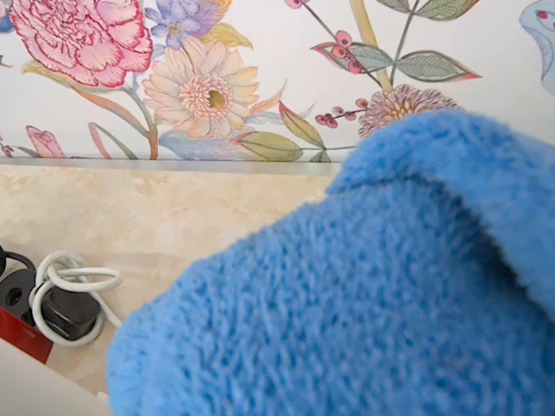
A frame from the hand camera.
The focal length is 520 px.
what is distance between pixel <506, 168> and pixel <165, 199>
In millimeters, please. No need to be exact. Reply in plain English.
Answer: It's about 478 mm.
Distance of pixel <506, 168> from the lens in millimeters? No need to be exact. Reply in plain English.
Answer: Close to 72 mm.
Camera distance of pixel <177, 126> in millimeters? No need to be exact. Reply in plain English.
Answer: Approximately 540 mm.
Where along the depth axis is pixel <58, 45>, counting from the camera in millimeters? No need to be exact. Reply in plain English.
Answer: Somewhere near 492 mm.
